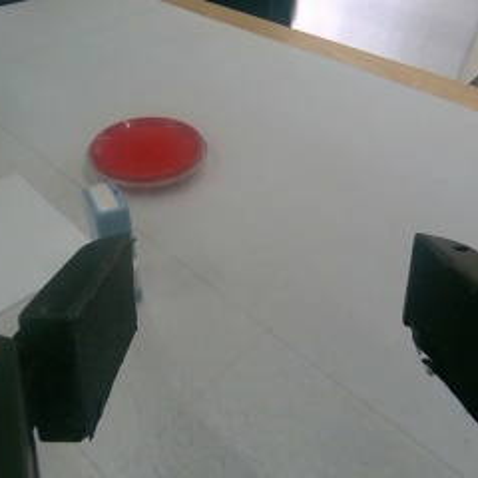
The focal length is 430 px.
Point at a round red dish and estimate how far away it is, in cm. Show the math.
Location: (146, 152)
Endpoints: (90, 152), (204, 152)
Apparent size = 204 - 90 = 114 px
Real size: about 7.6 cm
Distance from the camera = focal length * real size / apparent size = 430 * 7.6 / 114 = 28.7 cm
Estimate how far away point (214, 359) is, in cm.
19.5
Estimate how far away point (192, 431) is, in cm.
17.2
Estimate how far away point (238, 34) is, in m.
0.49
